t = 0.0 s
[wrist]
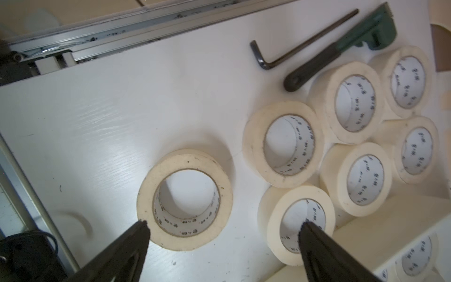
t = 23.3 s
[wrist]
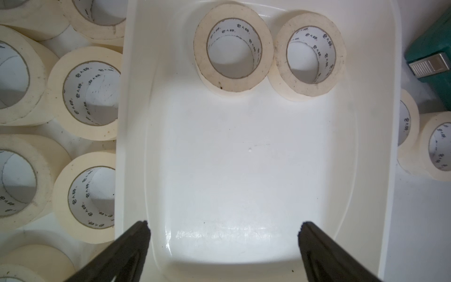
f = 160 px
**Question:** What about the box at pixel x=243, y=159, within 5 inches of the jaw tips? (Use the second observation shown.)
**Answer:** no

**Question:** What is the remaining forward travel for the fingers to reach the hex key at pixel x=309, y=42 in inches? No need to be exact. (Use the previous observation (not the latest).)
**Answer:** 9

